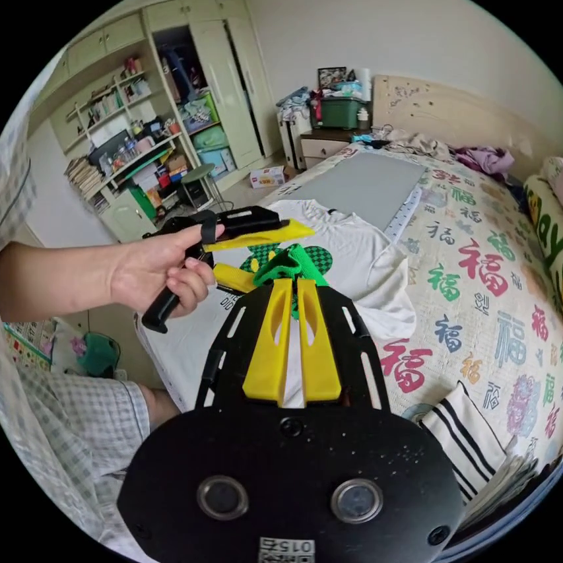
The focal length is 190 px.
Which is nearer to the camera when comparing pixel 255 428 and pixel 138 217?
pixel 255 428

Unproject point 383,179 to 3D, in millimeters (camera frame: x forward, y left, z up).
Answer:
(733, -484, 494)

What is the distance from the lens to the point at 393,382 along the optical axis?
0.30 m

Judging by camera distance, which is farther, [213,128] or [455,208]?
[213,128]

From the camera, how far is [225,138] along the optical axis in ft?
5.84

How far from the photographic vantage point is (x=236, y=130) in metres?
1.78

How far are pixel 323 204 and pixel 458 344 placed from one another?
646 millimetres

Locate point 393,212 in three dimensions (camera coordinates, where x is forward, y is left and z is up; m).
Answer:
(0.579, -0.405, 0.255)

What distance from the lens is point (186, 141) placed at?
4.929 feet

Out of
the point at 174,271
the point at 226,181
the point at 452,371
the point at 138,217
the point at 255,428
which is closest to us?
the point at 255,428

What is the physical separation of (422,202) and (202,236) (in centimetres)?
84.2

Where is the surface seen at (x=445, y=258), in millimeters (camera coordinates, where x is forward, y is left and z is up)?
(424, -493, 73)

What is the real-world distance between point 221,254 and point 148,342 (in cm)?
36.7

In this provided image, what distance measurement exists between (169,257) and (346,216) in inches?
22.92

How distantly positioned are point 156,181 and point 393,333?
8.526 feet

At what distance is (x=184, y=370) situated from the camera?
398 mm

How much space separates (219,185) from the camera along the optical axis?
2067mm

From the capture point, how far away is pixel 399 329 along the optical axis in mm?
358

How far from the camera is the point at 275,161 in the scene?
2294 millimetres

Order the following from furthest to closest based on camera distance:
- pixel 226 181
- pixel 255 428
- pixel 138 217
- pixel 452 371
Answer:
pixel 226 181
pixel 138 217
pixel 452 371
pixel 255 428

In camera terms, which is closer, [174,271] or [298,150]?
[174,271]

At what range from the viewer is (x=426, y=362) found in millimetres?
300

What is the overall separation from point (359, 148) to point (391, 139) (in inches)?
11.55
